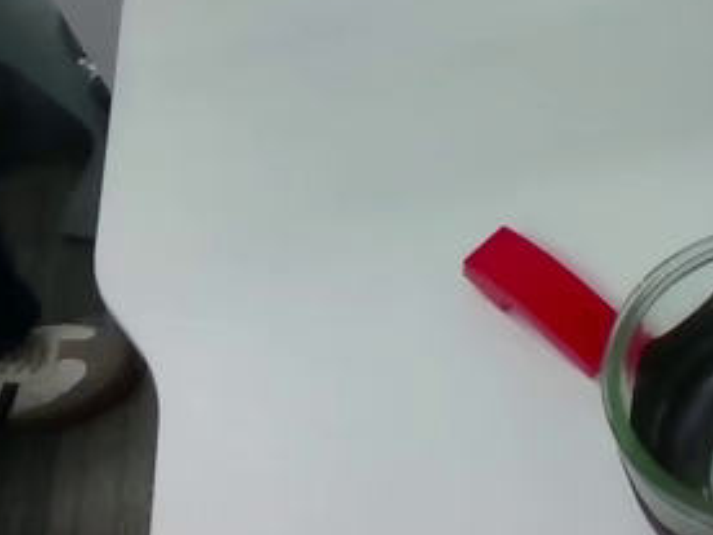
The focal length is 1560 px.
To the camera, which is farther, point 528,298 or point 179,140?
point 179,140

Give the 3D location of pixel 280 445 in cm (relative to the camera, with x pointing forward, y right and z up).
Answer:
(40.6, -1.9, -4.5)

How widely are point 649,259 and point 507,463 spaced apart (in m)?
0.068

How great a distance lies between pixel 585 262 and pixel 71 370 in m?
1.030

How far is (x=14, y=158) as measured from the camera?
165.5 cm

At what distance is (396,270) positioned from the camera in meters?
0.429

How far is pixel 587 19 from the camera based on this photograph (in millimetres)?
465

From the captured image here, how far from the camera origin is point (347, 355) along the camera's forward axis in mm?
417

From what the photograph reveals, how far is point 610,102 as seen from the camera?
0.442 m

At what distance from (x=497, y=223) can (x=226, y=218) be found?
0.084 meters

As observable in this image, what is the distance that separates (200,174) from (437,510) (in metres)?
0.145

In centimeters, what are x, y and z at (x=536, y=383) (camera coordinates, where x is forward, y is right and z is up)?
(39.3, 4.5, -2.9)

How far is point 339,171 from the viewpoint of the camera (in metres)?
0.458

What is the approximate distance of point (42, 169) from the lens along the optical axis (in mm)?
1631

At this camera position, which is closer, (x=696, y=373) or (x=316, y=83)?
(x=696, y=373)

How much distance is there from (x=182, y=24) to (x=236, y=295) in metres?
0.122

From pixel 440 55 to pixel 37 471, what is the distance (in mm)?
988

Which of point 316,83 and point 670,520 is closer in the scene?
point 670,520

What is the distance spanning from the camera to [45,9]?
5.185 feet

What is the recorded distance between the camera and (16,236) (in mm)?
1583

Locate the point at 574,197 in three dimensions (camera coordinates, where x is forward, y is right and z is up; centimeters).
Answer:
(42.5, 6.0, 1.9)
